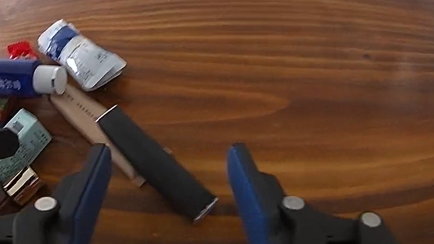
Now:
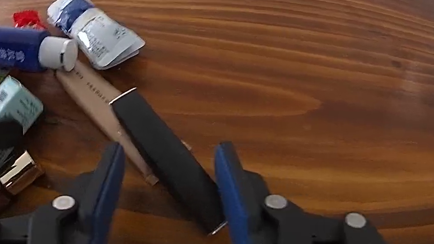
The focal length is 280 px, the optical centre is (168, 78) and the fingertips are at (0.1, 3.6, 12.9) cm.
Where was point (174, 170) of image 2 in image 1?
[158, 172]
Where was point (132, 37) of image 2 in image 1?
[114, 59]
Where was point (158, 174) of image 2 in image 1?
[144, 176]
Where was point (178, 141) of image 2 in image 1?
[158, 146]
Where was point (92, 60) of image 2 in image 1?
[80, 83]
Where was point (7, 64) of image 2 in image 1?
[5, 93]
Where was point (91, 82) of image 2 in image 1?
[80, 103]
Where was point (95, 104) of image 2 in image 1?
[85, 121]
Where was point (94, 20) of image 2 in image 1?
[79, 47]
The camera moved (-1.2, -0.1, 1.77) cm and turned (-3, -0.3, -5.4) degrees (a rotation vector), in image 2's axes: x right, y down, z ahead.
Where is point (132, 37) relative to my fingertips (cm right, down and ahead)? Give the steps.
Same point in image 1: (114, 59)
Lens distortion: small
With the camera's turn undone = (114, 59) rotated by (3, 0.3, 5.4) degrees = (118, 39)
Shift in x = 118 - 132 = -14 px
Pixels from centre = 118 - 168 = -50 px
Depth = (focal length · move right - pixels from centre · move ahead) / shift = (280 · (-1.2) - (-50) · 1.77) / (-14) = (-336 - (-88.5)) / (-14) = -247.5 / (-14) = 17.7 cm
Right of the camera = (x - centre x) · depth / focal length = (132 - 168) · 17.7 / 280 = -2.3 cm
Down from the camera = (y - centre y) · depth / focal length = (37 - 78) · 17.7 / 280 = -2.6 cm
Offset = (right, down, depth) - fingertips = (-2.3, -2.6, 17.7) - (0.1, 3.6, 12.9) = (-2.4, -6.2, 4.8) cm
Is that point where the fingertips would close? no
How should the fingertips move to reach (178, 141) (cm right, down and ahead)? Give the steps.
Same point in image 1: (158, 146)
Lens distortion: small
With the camera's turn undone = (158, 146) rotated by (3, 0.3, 5.4) degrees = (154, 130)
Shift in x = 154 - 178 = -24 px
Pixels from centre = 154 - 168 = -14 px
Depth = (focal length · move right - pixels from centre · move ahead) / shift = (280 · (-1.2) - (-14) · 1.77) / (-24) = (-336 - (-24.78)) / (-24) = -311.22 / (-24) = 13.0 cm
Right of the camera = (x - centre x) · depth / focal length = (178 - 168) · 13.0 / 280 = 0.5 cm
Down from the camera = (y - centre y) · depth / focal length = (141 - 78) · 13.0 / 280 = 2.9 cm
Offset = (right, down, depth) - fingertips = (0.5, 2.9, 13.0) - (0.1, 3.6, 12.9) = (0.4, -0.7, 0.1) cm
Is that point where the fingertips would close? yes
